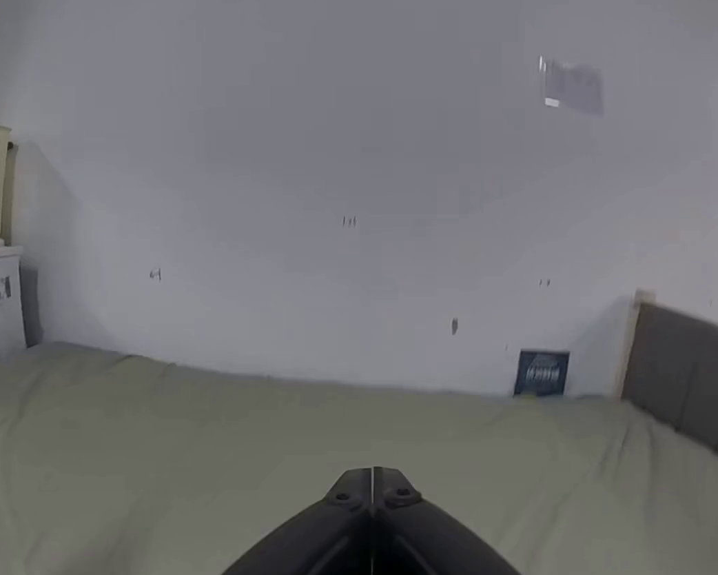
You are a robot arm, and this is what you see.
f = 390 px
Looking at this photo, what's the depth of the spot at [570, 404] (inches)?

39.5 in

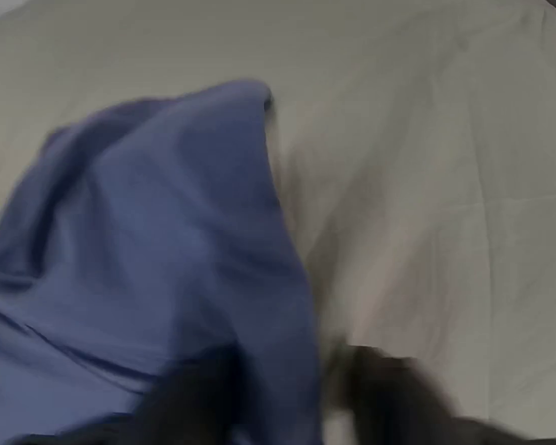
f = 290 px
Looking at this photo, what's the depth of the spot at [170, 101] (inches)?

6.6 in

